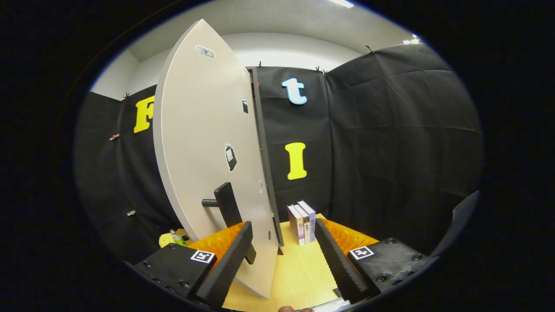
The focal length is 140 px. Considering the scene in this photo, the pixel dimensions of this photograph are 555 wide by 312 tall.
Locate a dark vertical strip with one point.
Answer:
(265, 164)

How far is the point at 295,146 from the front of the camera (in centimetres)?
97.3

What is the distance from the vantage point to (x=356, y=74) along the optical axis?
2.077ft

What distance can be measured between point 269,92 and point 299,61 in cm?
47.8

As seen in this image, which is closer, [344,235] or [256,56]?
[344,235]

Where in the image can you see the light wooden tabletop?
[299, 273]

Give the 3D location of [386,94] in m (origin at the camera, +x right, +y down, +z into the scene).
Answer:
(0.547, -0.397, 0.496)

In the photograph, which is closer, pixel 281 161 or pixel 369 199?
pixel 369 199

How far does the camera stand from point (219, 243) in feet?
0.31

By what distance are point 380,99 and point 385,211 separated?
2.367 feet

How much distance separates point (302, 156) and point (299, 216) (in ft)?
1.80

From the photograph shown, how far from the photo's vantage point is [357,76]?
2.077ft

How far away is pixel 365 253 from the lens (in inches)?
2.41

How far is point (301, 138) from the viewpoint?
97.4cm

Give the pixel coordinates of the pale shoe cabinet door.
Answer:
[199, 143]

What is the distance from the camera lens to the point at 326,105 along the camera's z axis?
954 mm

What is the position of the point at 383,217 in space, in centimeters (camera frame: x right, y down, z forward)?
(60.4, 37.8, 61.1)

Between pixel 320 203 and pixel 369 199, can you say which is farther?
pixel 320 203

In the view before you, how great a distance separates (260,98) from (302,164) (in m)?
0.61

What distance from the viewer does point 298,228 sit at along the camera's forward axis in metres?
0.55
